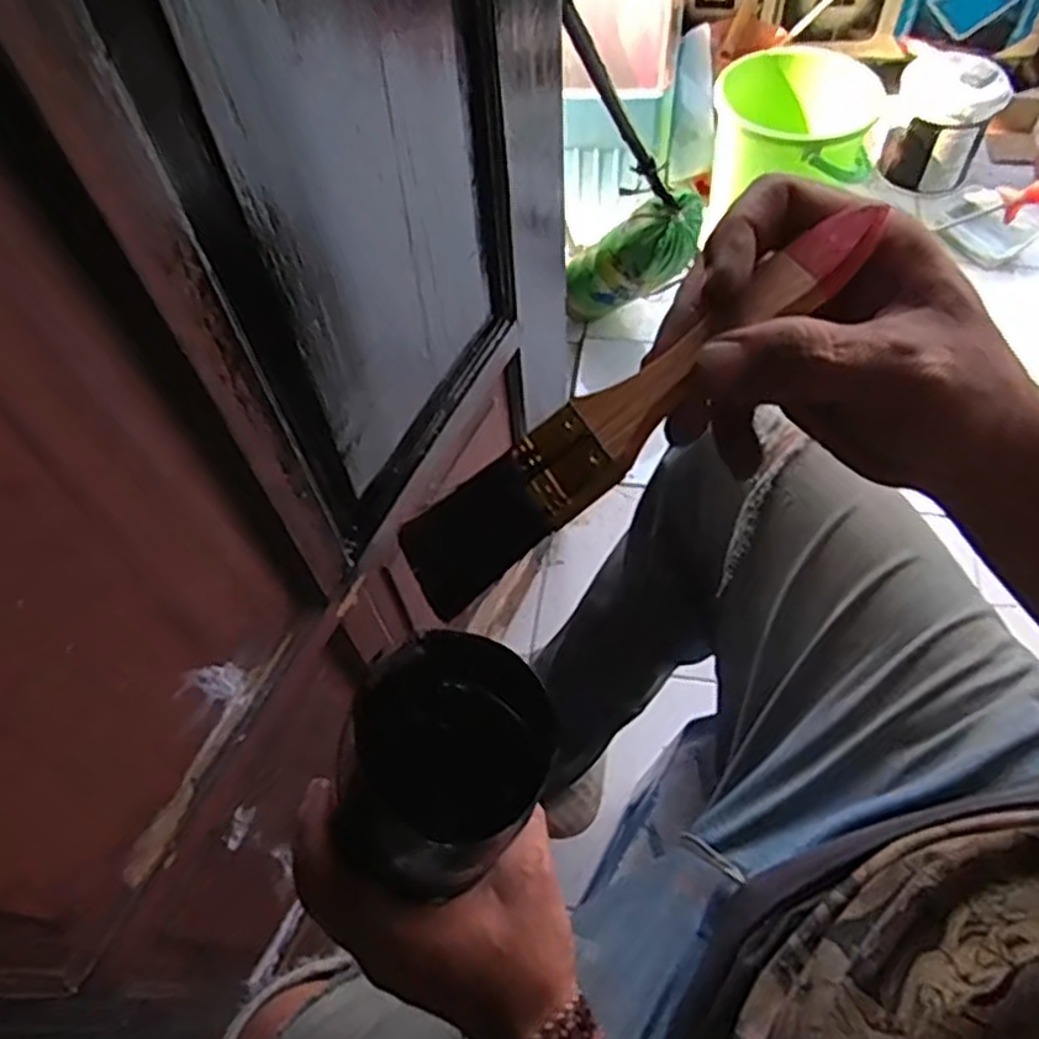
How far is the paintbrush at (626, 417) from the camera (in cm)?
23.7
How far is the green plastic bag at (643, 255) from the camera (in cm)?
125.5
